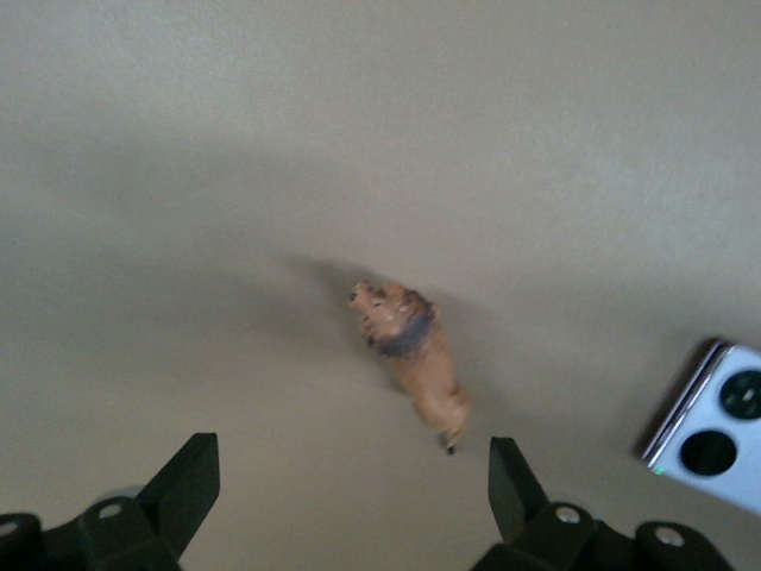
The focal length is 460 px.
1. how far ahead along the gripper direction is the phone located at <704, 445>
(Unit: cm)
~9.5 cm
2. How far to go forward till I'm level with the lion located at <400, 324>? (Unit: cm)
~3.1 cm
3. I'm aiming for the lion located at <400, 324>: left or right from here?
right
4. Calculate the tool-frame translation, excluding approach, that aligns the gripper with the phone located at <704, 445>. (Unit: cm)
right by 19.4 cm and down by 3.5 cm
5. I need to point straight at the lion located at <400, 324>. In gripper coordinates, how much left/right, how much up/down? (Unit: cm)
right by 1.7 cm and up by 4.6 cm
